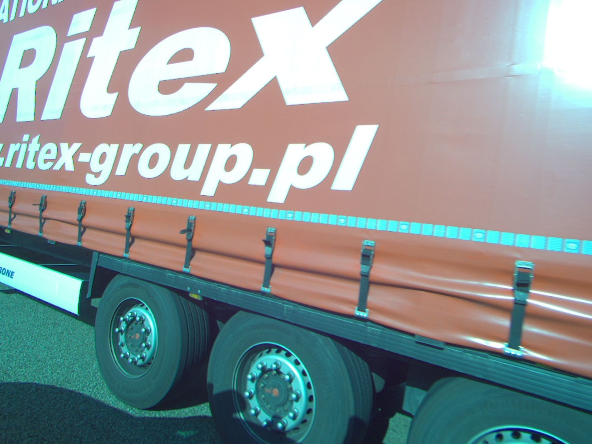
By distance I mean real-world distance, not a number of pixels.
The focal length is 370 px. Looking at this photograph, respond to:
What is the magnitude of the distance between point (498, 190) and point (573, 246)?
2.01 feet

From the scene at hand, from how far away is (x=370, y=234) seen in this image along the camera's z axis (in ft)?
6.53

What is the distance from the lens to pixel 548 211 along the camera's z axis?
5.97 feet

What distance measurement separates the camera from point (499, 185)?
1.55m

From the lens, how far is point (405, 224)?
2.22 m

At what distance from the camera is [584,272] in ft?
5.65

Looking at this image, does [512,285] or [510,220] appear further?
[510,220]

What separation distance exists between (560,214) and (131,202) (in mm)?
2910

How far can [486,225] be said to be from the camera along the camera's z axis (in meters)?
1.95

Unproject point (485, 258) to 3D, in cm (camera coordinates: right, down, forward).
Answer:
(98, 18, 189)

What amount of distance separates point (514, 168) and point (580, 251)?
51 cm

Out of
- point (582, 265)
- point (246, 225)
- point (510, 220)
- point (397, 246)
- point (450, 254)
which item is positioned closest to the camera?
point (582, 265)

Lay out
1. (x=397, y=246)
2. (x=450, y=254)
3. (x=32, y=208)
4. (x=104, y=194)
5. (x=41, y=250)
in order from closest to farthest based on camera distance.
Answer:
(x=450, y=254)
(x=397, y=246)
(x=104, y=194)
(x=32, y=208)
(x=41, y=250)

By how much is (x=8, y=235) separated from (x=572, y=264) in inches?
247

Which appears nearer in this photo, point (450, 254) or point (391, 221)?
point (450, 254)

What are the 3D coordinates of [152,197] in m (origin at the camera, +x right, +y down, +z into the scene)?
(-1.06, -0.17, 2.68)

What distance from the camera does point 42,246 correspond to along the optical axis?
4600 mm

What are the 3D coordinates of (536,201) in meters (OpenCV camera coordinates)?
(1.23, -0.10, 1.89)

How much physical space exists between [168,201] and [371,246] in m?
1.43

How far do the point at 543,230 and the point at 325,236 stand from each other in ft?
3.88

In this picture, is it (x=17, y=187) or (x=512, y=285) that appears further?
(x=17, y=187)

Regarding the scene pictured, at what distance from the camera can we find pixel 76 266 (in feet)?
12.6

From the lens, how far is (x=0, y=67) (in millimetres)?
4181
